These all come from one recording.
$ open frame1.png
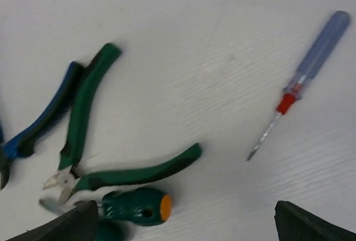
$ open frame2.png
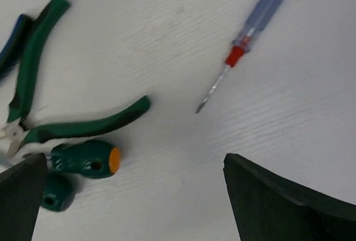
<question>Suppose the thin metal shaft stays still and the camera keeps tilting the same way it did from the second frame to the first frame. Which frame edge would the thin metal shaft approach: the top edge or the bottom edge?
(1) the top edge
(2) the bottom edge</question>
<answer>2</answer>
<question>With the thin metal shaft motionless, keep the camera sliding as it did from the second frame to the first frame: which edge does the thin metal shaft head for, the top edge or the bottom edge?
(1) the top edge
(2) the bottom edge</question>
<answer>2</answer>
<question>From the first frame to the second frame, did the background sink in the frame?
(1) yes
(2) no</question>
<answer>2</answer>
